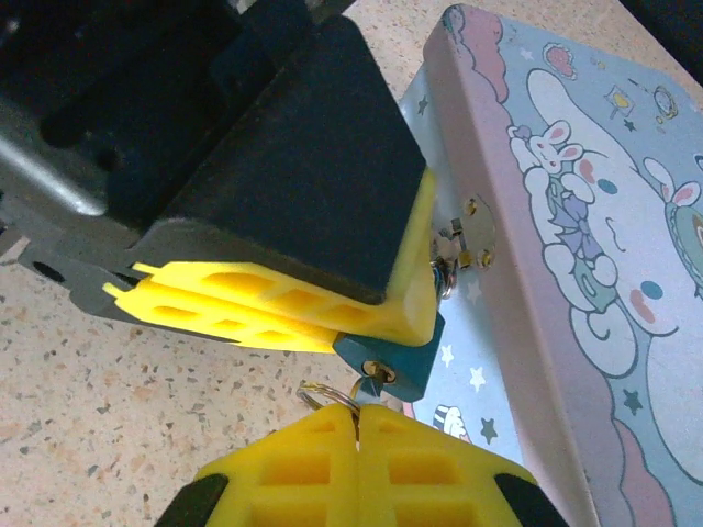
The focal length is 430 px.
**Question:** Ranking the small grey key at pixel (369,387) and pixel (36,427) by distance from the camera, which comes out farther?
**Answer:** Pixel (36,427)

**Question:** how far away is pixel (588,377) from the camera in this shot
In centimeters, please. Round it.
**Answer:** 10 cm

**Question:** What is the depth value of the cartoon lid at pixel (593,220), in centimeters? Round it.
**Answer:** 12 cm

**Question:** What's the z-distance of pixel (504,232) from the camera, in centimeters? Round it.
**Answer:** 11 cm

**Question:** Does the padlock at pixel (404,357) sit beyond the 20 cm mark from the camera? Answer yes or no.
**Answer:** No

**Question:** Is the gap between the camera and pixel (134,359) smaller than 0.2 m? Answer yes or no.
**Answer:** Yes

